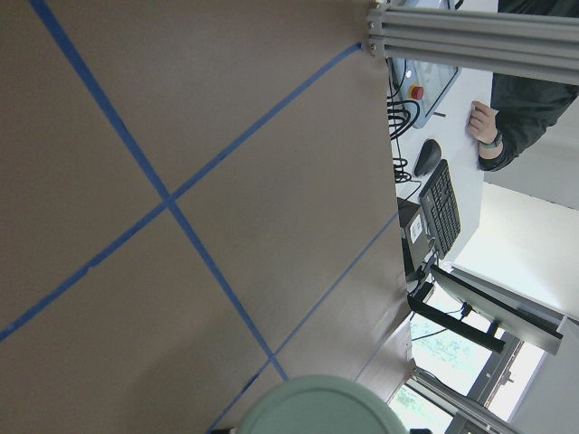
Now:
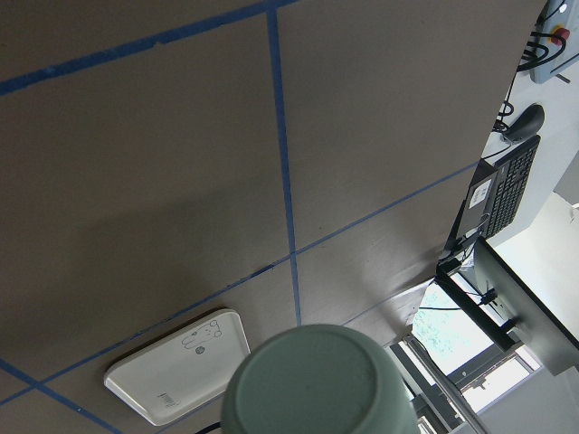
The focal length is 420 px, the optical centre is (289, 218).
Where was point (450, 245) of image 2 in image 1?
[413, 277]
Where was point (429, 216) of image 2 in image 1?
[378, 270]
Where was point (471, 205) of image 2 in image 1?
[414, 240]
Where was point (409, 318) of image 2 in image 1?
[408, 354]
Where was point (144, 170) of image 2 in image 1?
[115, 357]
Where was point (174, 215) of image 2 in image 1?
[153, 378]
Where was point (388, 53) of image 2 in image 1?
[279, 183]
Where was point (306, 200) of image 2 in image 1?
[263, 311]
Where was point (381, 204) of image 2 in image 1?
[330, 282]
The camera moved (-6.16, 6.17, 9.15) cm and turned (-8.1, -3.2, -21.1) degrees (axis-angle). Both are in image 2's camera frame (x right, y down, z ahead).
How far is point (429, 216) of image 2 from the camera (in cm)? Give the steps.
Match in image 1: (378, 270)
Lens distortion: small
Without the rotation = (378, 270) rotated by (8.1, 3.2, 21.1) degrees = (387, 245)
Disparity in x = 387 − 429 = -42 px
Pixels from centre = 387 − 289 = 98 px
Depth = (focal length × move right − pixels from centre × move ahead) ÷ disparity = (420 × (-6.16) − 98 × 9.15) ÷ (-42) = (-2587.2 − 896.7) ÷ (-42) = -3483.9 ÷ (-42) = 83.0 cm
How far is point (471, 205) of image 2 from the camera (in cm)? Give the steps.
Match in image 1: (414, 240)
Lens distortion: small
Without the rotation = (414, 240) rotated by (8.1, 3.2, 21.1) degrees = (433, 230)
Disparity in x = 433 − 471 = -38 px
Pixels from centre = 433 − 289 = 144 px
Depth = (focal length × move right − pixels from centre × move ahead) ÷ disparity = (420 × (-6.16) − 144 × 9.15) ÷ (-38) = (-2587.2 − 1317.6) ÷ (-38) = -3904.8 ÷ (-38) = 102.8 cm
